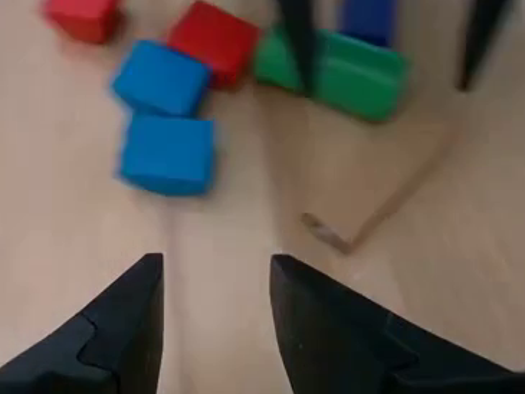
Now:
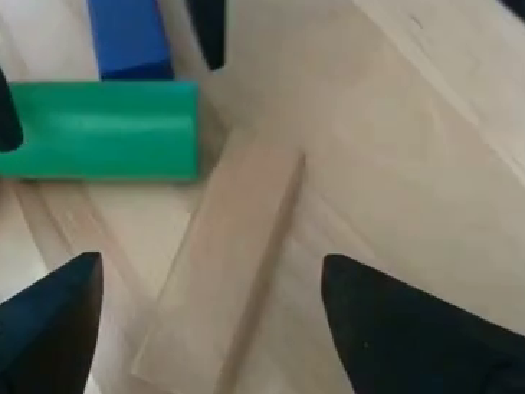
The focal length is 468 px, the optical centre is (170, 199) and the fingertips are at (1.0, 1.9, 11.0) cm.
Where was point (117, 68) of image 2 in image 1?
[355, 31]
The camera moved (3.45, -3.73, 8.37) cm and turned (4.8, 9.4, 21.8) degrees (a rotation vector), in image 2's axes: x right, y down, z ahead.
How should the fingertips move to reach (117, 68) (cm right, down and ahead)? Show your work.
In image 1: (355, 31)
Lens distortion: small
With the camera's turn undone = (355, 31) rotated by (-4.8, -9.4, -21.8) degrees = (206, 40)
Shift in x = 206 - 117 = 89 px
Pixels from centre = 206 - 170 = 36 px
Depth = (focal length · move right - pixels from centre · move ahead) / shift = (468 · 3.45 - 36 · 8.37) / 89 = (1614.6 - 301.32) / 89 = 1313.28 / 89 = 14.8 cm
Right of the camera = (x - centre x) · depth / focal length = (117 - 170) · 14.8 / 468 = -1.7 cm
Down from the camera = (y - centre y) · depth / focal length = (68 - 199) · 14.8 / 468 = -4.1 cm
Offset = (right, down, depth) - fingertips = (-1.7, -4.1, 14.8) - (1.0, 1.9, 11.0) = (-2.7, -6.0, 3.8) cm
Between the fingers? no
